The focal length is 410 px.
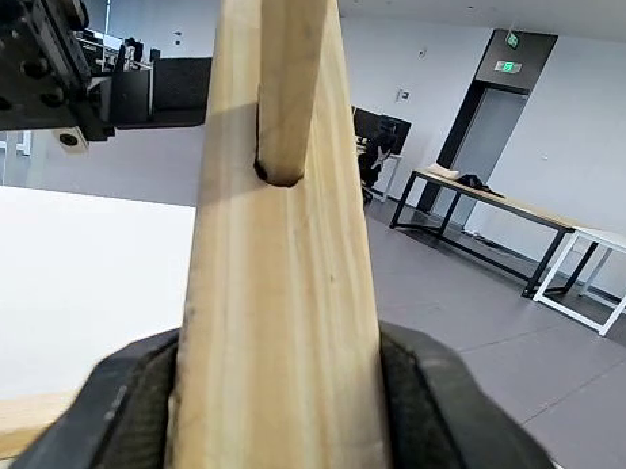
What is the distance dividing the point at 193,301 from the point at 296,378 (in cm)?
2.7

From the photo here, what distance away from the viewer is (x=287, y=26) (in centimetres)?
7.7

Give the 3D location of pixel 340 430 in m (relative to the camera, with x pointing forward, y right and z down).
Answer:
(0.071, 0.005, 0.036)

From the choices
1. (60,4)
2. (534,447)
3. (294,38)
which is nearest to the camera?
(534,447)

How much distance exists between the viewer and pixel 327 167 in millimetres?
108

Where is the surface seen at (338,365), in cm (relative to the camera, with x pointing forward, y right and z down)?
(7.9, 0.5, 2.6)

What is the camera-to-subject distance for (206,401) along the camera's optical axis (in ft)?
0.233

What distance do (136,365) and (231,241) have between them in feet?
0.111

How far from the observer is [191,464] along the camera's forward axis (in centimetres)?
6.5

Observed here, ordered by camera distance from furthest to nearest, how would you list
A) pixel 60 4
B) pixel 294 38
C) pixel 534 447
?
pixel 60 4, pixel 294 38, pixel 534 447

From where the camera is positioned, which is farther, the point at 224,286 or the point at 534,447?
the point at 224,286

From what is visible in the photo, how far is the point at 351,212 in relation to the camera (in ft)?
0.336

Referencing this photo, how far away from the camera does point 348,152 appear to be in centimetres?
11.4

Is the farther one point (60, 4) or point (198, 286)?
point (60, 4)

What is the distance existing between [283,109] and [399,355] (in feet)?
0.177

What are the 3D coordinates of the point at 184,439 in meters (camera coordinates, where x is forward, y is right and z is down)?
(0.067, -0.022, 0.036)

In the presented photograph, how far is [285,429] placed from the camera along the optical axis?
70 millimetres

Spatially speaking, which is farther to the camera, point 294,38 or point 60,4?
point 60,4

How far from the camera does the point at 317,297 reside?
0.285 feet

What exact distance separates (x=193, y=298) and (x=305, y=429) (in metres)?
0.035

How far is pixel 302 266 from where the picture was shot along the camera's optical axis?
9.1cm
